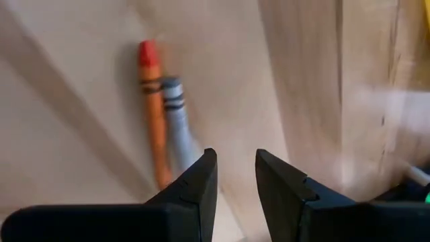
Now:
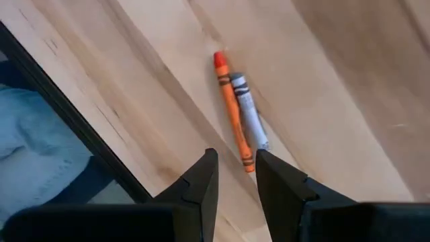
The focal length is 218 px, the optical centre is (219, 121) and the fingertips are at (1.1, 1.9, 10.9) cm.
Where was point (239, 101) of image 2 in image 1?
[169, 118]
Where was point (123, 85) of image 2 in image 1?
out of view
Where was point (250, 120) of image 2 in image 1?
[180, 144]
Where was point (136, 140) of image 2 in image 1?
out of view
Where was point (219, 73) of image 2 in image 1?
[144, 76]
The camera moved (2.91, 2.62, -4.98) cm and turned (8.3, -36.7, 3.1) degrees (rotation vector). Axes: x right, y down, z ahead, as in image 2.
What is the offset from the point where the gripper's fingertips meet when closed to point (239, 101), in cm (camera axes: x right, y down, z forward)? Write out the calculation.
Match in image 1: (169, 118)
Lens distortion: small
With the camera's turn undone = (169, 118) rotated by (-8.3, 36.7, -3.1) degrees = (316, 151)
Disparity in x = 316 - 239 = 77 px
Pixels from centre = 316 - 219 = 97 px
Depth = (focal length * move right - pixels from centre * move ahead) / disparity = (218 * 2.91 - 97 * (-4.98)) / 77 = (634.38 - (-483.06)) / 77 = 1117.44 / 77 = 14.5 cm
Right of the camera = (x - centre x) * depth / focal length = (239 - 219) * 14.5 / 218 = 1.3 cm
Down from the camera = (y - centre y) * depth / focal length = (101 - 121) * 14.5 / 218 = -1.3 cm
From the fingertips = (right, down, depth) - fingertips = (1.3, -1.3, 14.5) - (1.1, 1.9, 10.9) = (0.2, -3.2, 3.6) cm
Between the fingers? no
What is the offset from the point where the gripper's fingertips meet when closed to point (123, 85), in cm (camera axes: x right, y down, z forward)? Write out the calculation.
Match in image 1: out of view, so can't triangulate
Estimated depth: about 17.0 cm
Right of the camera = (x - centre x) * depth / focal length = (123 - 219) * 17.0 / 218 = -7.5 cm
Down from the camera = (y - centre y) * depth / focal length = (85 - 121) * 17.0 / 218 = -2.8 cm
From the fingertips = (right, down, depth) - fingertips = (-7.5, -2.8, 17.0) - (1.1, 1.9, 10.9) = (-8.6, -4.7, 6.1) cm
Between the fingers? no
